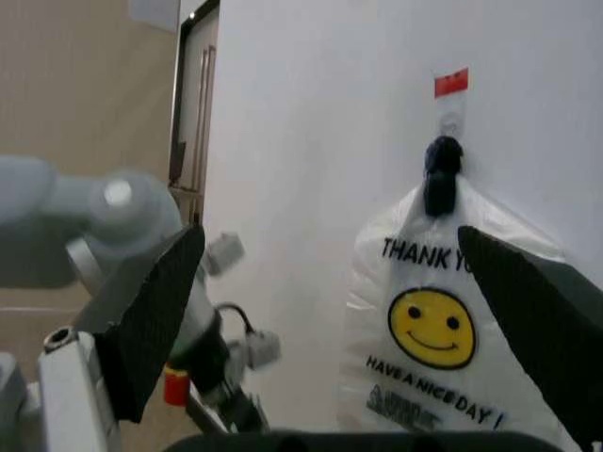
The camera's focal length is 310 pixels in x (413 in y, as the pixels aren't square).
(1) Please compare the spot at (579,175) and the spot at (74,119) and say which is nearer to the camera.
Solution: The spot at (579,175).
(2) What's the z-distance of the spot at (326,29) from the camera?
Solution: Estimated at 67.9 cm.
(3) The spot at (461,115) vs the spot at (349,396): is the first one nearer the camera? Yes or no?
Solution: Yes.
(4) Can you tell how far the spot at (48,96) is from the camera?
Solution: It's about 175.2 cm away.
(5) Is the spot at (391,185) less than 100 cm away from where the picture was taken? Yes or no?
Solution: Yes.
